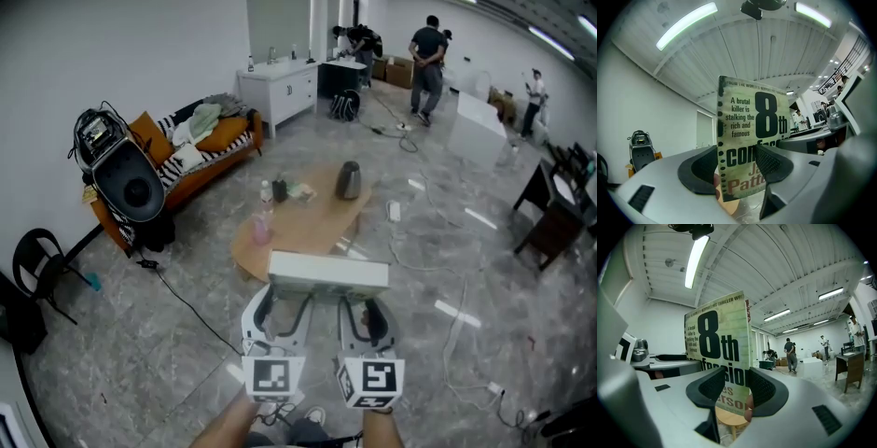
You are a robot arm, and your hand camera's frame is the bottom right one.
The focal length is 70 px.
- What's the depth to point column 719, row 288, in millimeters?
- 1605 millimeters
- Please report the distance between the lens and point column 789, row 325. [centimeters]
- 398 centimeters
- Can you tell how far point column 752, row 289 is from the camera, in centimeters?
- 166 centimeters
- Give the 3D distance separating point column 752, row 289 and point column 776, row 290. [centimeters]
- 73 centimeters
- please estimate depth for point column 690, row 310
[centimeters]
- 200 centimeters
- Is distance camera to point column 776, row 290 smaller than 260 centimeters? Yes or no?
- Yes
